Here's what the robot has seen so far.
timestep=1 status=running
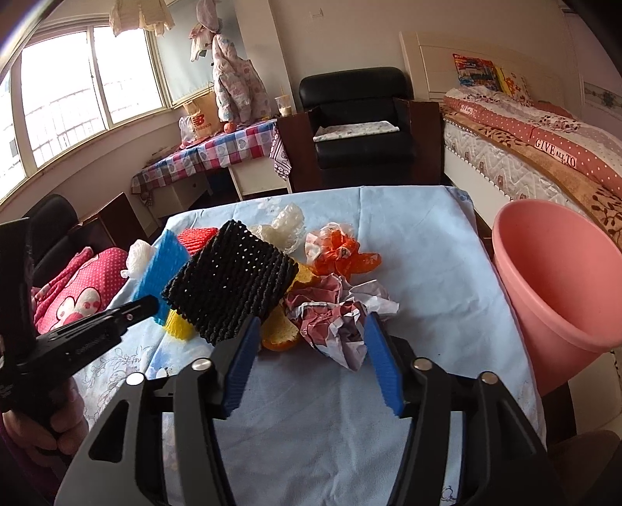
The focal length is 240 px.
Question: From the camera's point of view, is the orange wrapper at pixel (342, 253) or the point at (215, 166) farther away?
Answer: the point at (215, 166)

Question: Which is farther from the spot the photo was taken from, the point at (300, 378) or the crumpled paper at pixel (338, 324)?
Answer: the point at (300, 378)

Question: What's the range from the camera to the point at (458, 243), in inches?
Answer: about 9.1 inches

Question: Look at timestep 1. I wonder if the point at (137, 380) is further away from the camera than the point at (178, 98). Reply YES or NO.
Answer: NO

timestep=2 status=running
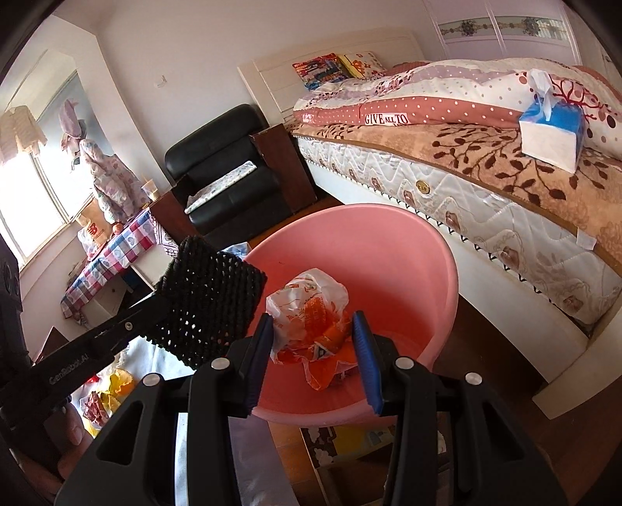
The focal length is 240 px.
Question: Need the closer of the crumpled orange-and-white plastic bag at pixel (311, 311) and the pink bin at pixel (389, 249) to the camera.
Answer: the crumpled orange-and-white plastic bag

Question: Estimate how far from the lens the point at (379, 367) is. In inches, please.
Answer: about 3.1 inches

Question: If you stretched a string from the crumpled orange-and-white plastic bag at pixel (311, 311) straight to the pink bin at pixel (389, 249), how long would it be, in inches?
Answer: about 6.6 inches

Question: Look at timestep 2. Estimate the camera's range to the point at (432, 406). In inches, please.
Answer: about 2.1 inches

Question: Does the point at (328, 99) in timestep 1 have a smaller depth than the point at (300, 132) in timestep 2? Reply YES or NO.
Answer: NO

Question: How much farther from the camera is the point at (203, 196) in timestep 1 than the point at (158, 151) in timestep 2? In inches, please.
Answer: 17.3 inches

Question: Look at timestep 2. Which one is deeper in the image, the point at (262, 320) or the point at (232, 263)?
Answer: the point at (232, 263)

